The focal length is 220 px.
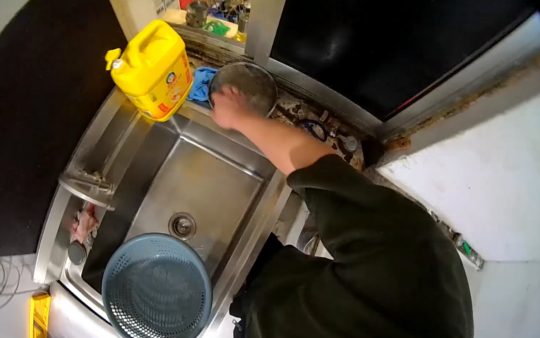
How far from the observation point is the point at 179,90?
56.3 centimetres

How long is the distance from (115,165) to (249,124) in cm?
45.1

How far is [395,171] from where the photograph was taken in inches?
25.54

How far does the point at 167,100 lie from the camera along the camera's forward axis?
1.762 ft

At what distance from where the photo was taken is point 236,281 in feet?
1.829

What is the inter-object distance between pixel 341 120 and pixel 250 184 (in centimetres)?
63.2

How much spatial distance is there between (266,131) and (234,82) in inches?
13.67

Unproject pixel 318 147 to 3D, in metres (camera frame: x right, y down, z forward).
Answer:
(0.078, -0.035, 0.347)

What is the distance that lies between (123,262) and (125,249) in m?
0.042

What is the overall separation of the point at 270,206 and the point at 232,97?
1.031ft

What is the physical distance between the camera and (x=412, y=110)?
0.544m

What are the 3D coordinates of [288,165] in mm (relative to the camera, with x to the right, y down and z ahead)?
(31, -6, 375)

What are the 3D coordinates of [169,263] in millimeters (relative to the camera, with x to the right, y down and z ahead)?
(-301, 281, 573)

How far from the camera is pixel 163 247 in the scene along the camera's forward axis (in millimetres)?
576

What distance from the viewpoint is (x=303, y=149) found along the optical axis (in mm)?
354

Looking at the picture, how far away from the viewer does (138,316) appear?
1.474 ft

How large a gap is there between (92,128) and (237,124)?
1.318 feet

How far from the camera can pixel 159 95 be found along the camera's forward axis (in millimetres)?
489
